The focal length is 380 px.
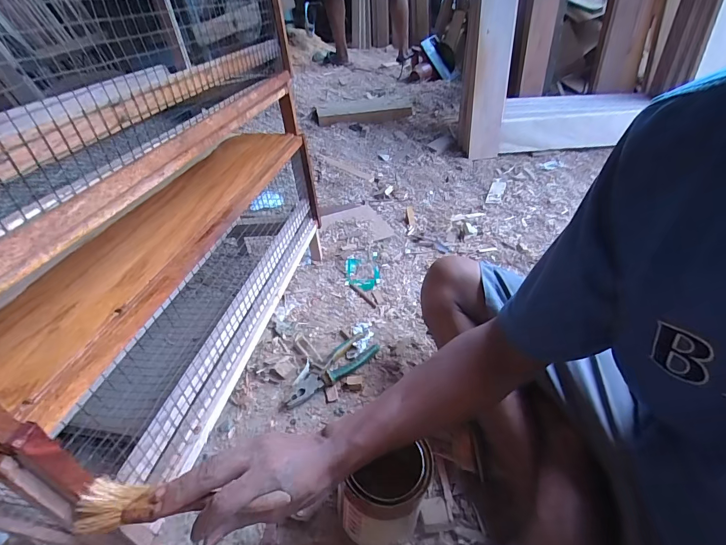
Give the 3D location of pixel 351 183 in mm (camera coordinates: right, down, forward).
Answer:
(-37, -296, 1246)

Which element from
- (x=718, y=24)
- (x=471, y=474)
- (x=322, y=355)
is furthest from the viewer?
(x=718, y=24)

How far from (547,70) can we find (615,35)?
0.239 meters

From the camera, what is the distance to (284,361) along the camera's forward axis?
2.224 feet

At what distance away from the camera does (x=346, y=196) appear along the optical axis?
117.9 centimetres

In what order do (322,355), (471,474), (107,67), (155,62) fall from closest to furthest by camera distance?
(107,67), (155,62), (471,474), (322,355)

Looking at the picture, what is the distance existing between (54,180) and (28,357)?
154 millimetres

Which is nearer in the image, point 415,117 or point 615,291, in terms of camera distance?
point 615,291

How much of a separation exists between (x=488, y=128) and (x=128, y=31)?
1.223 m

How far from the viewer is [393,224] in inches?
40.91

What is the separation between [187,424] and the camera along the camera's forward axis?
476 mm

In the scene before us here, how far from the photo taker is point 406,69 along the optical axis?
80.35 inches

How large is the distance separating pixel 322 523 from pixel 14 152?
50.9cm

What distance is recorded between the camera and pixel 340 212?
3.523 ft

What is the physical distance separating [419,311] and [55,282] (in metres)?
0.605

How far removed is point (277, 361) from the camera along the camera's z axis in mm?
677

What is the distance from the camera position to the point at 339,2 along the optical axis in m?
2.420

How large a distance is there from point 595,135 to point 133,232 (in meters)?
1.444

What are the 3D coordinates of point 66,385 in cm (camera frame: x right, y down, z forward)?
(-23.6, 9.0, 29.8)

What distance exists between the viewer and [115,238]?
470 millimetres

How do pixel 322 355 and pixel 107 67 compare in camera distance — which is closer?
pixel 107 67

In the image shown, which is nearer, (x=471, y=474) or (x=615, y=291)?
(x=615, y=291)

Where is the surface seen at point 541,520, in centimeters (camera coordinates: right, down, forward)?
(19.4, 26.8, 40.7)
